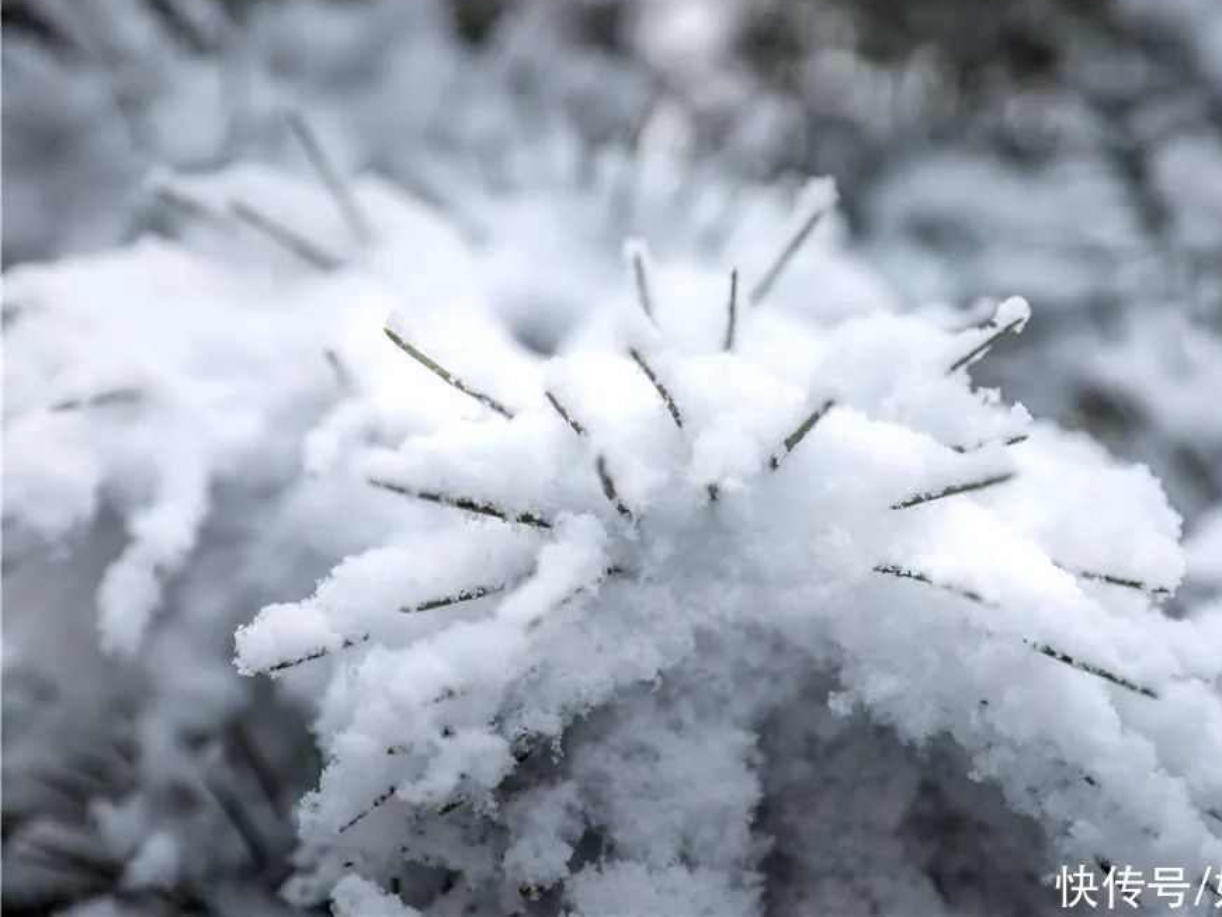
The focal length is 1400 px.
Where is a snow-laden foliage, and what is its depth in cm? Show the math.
Position in the image: (757, 641)
Edges: (245, 634), (1193, 648)
Apparent size = √((1193 - 245)² + (648 - 634)²) = 948 px
True size ≈ 13.0 cm
Distance = focal length × true size / apparent size = 1400 × 13.0 / 948 = 19.2 cm
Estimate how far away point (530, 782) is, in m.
0.194
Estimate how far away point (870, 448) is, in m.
0.194
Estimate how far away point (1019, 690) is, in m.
0.187
